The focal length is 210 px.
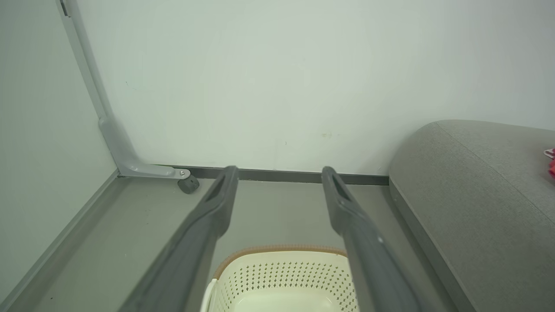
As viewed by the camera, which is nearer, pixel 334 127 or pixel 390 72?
pixel 390 72

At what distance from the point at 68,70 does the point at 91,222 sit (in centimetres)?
38.4

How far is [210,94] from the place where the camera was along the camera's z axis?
0.583 meters

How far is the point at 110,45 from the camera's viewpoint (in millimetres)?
492

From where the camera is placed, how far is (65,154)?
1.513 ft

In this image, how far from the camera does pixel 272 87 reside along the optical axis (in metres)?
0.582

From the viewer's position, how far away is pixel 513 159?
1.424 feet

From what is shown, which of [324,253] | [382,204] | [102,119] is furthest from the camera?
[382,204]

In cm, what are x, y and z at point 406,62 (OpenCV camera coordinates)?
(34.0, -27.6, 55.4)

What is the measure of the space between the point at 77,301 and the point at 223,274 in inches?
13.57

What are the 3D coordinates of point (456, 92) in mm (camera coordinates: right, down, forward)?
(530, -217, 613)

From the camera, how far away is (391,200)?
780 mm

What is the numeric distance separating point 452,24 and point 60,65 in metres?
0.917

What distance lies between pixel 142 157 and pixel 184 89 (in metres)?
0.298

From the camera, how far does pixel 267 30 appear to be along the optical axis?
0.496 m

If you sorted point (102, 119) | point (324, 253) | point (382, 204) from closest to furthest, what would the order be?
point (324, 253) < point (102, 119) < point (382, 204)

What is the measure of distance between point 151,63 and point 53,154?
0.302 m

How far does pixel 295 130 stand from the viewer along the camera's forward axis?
0.670 m

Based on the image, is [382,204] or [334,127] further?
[382,204]

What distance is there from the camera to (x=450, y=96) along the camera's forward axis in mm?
621

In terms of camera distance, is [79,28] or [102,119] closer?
[79,28]

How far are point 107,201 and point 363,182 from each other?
872mm

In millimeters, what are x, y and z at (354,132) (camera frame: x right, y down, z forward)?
(248, -107, 686)
